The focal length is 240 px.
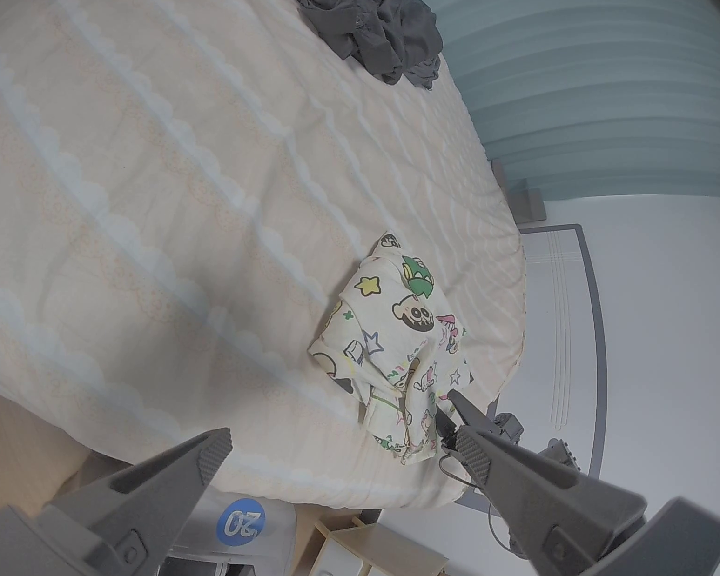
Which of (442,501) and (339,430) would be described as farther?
(442,501)

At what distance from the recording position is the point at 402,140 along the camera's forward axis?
1.226 ft

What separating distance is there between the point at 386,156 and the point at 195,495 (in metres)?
0.390

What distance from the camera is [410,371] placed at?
239 mm

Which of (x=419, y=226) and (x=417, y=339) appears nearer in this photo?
(x=417, y=339)

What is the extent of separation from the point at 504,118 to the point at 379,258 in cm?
155.2

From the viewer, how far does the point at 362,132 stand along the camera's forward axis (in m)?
0.290

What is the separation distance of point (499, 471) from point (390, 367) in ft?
0.530

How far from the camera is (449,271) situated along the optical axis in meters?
0.472

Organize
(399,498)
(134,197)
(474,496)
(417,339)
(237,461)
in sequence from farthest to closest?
(474,496) → (399,498) → (417,339) → (237,461) → (134,197)

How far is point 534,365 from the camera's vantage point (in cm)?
84.5

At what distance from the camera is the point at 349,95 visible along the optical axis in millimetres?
276

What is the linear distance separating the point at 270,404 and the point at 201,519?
30.5cm

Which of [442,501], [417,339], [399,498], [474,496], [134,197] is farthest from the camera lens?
[474,496]

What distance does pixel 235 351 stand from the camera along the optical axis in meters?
0.152

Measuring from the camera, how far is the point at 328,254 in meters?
0.231

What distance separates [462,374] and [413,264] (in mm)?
208

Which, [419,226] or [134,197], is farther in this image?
[419,226]

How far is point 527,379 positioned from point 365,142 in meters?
1.019

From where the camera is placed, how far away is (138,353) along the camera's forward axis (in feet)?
0.341

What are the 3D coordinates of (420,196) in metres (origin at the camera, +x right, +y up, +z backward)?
(0.104, 0.156, -0.396)

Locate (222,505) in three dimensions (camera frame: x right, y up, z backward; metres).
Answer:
(-0.212, -0.336, -0.249)

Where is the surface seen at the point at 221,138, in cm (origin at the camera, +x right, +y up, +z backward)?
(-10.2, 11.7, -15.3)
